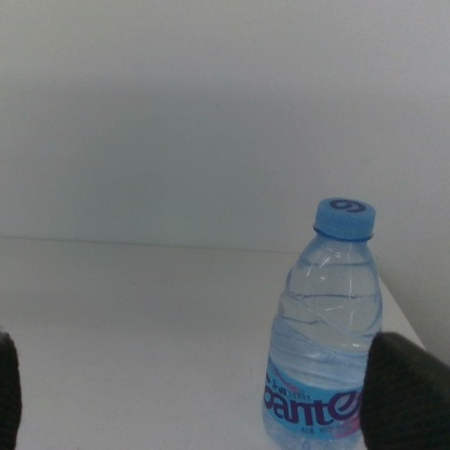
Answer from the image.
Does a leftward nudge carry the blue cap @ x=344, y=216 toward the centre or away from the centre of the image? Toward the centre
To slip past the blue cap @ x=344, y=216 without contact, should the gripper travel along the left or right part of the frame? Left
